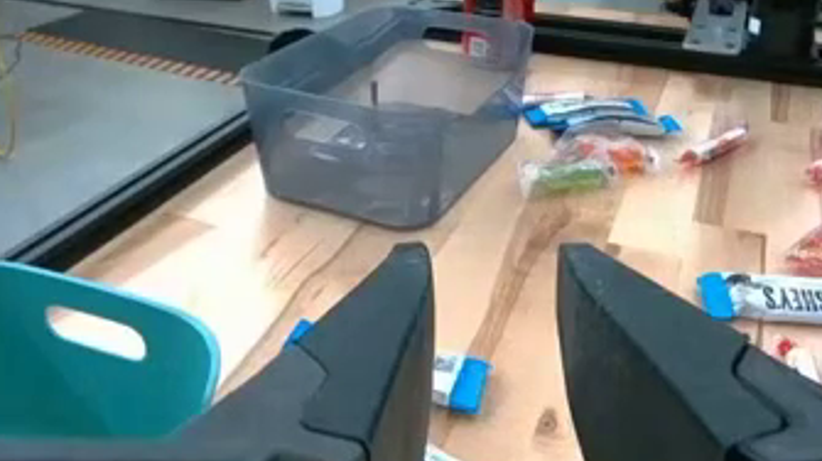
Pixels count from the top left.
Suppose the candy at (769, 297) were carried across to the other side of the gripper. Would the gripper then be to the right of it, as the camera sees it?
Yes
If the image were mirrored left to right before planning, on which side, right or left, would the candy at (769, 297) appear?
Left
